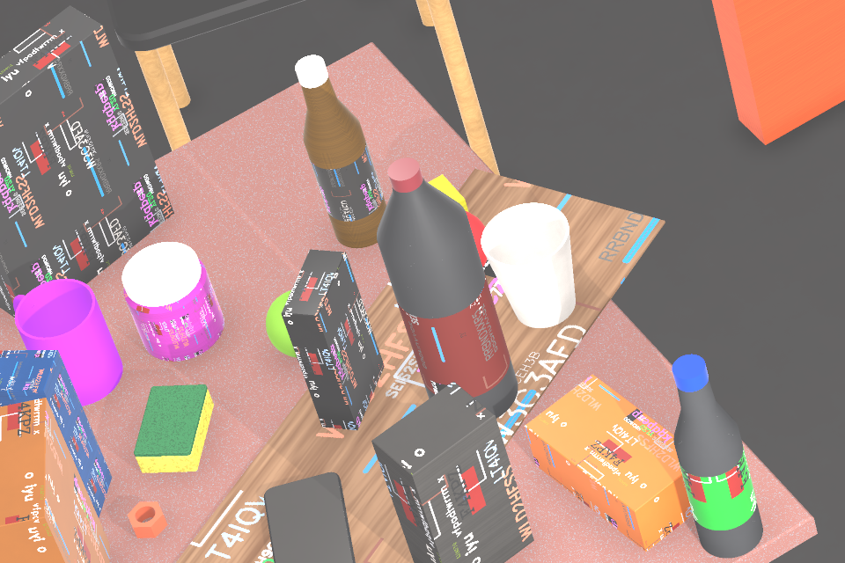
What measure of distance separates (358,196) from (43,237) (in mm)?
327

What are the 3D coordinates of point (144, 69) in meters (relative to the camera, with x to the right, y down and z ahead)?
(-0.359, -0.274, 4.889)

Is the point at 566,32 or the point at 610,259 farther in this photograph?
the point at 566,32

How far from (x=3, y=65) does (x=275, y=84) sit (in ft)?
5.420

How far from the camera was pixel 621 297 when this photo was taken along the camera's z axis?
497.6cm

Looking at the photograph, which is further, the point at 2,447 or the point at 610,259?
the point at 610,259

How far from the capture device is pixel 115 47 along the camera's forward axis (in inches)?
219.07

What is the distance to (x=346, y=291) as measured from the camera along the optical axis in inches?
143.86

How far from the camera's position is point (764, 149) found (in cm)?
511.1

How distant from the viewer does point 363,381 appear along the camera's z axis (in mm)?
3710

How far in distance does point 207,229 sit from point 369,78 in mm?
259

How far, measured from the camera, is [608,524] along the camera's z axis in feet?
11.662

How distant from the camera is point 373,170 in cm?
384.9

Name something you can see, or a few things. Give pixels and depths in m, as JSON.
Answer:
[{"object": "box", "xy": [453, 482], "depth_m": 3.444}, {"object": "bottle", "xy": [444, 291], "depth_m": 3.546}]

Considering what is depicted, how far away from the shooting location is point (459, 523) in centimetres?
347.7

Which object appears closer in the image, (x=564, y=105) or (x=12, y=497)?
(x=12, y=497)

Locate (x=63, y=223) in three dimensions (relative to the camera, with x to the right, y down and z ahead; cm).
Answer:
(-36.8, -6.0, 388.3)
